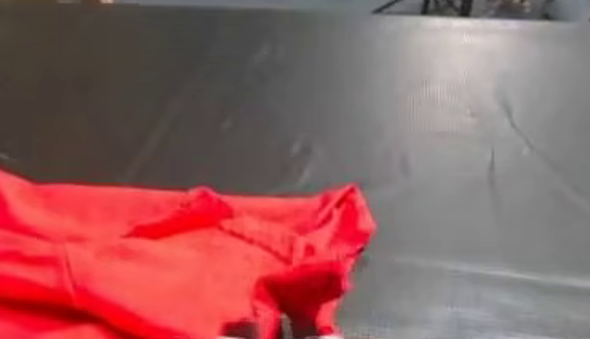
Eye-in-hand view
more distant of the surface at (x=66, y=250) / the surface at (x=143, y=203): The surface at (x=143, y=203).
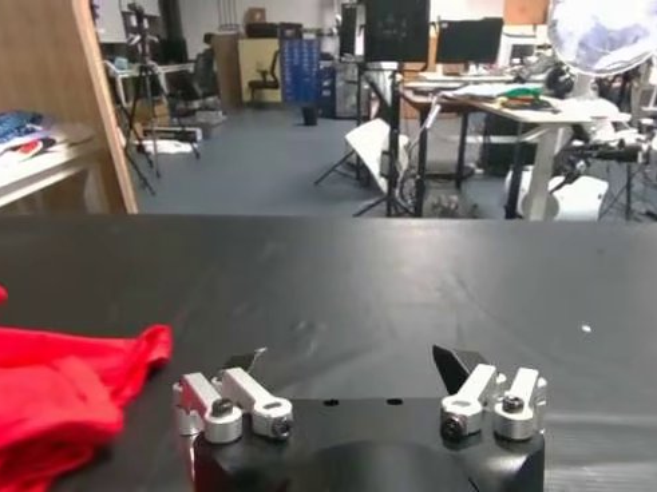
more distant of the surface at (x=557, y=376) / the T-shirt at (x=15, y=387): The surface at (x=557, y=376).
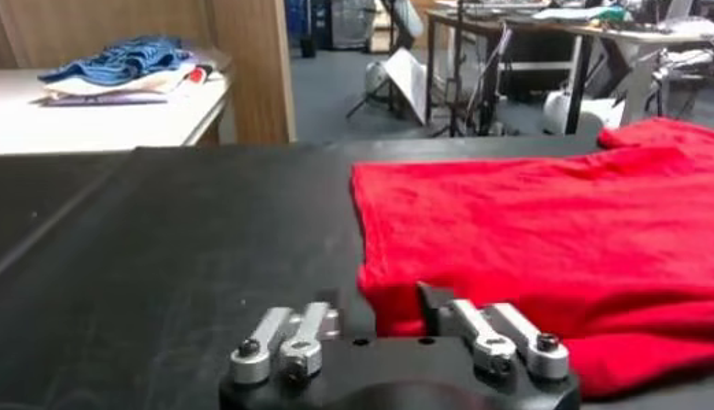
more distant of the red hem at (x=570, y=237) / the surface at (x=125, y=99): The surface at (x=125, y=99).
